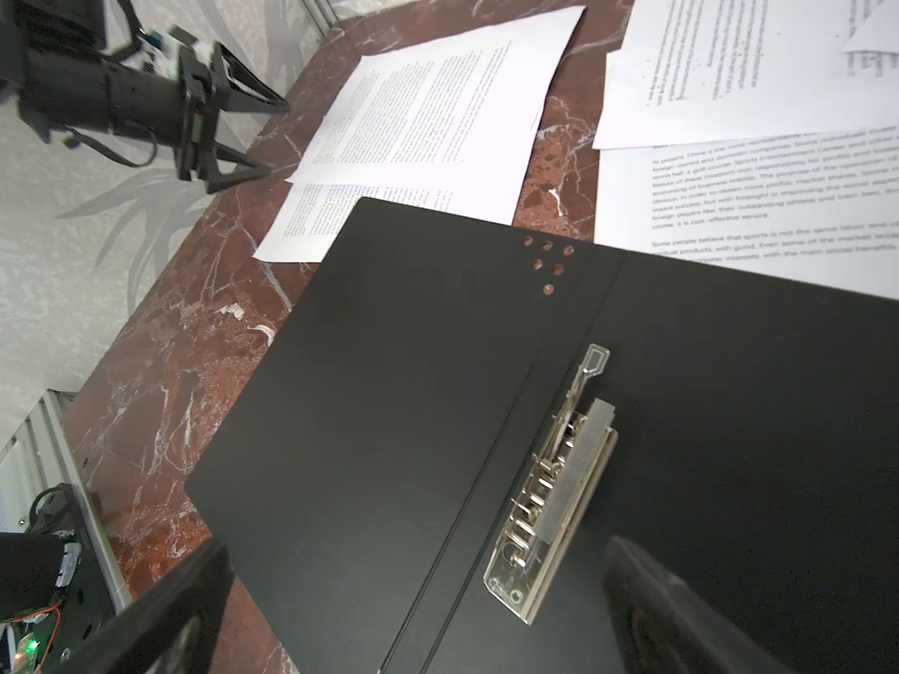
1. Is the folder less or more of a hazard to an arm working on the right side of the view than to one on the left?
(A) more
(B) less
(A) more
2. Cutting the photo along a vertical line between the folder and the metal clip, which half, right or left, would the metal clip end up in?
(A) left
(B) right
(A) left
